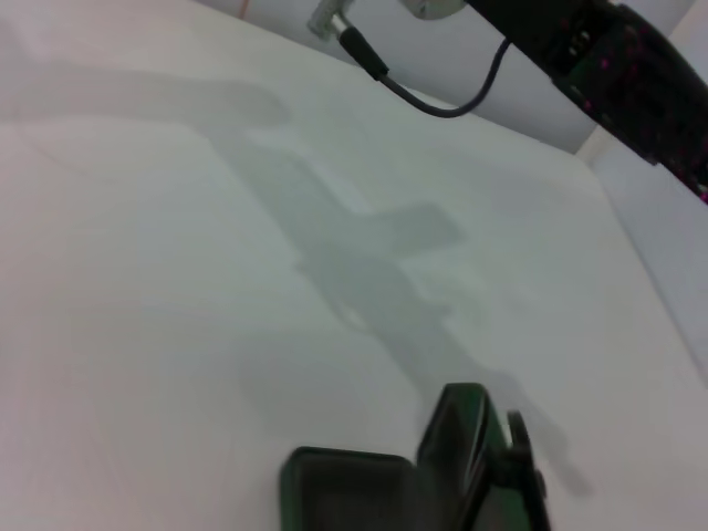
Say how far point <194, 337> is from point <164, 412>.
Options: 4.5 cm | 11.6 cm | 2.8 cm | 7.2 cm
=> 4.5 cm
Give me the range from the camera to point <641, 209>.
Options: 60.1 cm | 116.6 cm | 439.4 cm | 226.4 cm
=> 60.1 cm
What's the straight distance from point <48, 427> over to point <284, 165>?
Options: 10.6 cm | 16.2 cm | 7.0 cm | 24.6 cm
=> 24.6 cm
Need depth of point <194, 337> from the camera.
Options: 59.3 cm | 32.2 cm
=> 32.2 cm
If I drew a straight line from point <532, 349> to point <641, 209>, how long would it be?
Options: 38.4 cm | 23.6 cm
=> 23.6 cm
